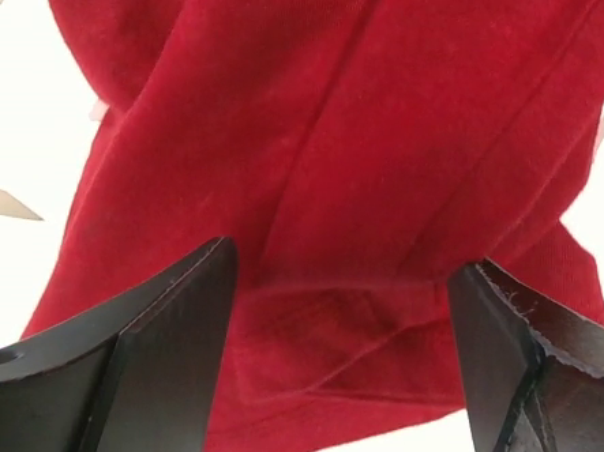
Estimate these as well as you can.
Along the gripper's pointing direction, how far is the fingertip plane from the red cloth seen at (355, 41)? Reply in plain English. The remaining forward travel before the fingers are even with the red cloth seen at (355, 41) is 3.8 centimetres.
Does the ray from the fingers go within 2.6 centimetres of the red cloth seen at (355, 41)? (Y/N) N
